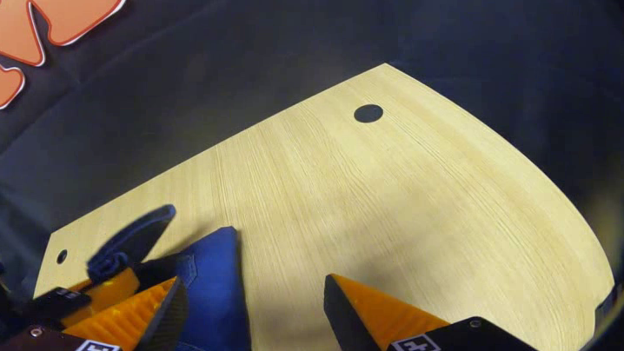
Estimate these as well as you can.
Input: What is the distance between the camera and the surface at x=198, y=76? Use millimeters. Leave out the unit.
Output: 430
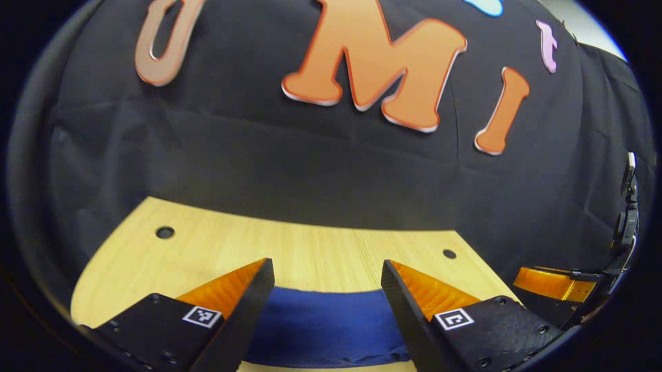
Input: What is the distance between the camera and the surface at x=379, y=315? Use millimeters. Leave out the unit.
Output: 383
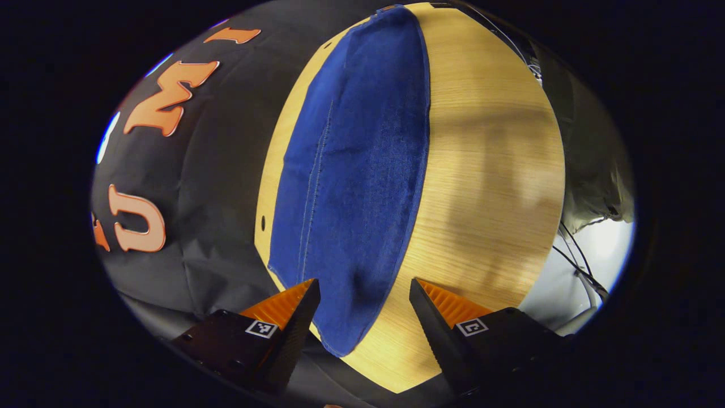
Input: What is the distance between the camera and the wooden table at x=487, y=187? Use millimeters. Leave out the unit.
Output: 110
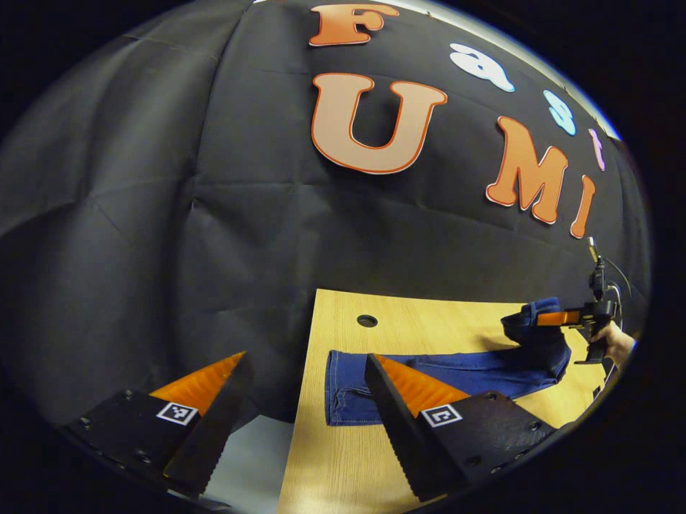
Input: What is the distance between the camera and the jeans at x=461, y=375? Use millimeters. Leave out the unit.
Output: 406
